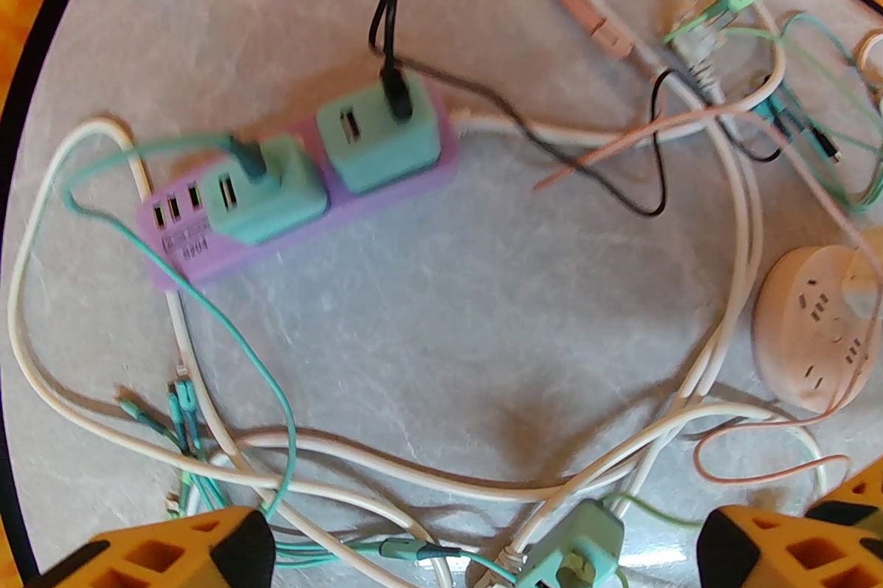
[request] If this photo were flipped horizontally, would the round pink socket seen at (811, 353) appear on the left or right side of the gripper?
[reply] left
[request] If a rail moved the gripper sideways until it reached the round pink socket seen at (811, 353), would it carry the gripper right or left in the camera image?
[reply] right
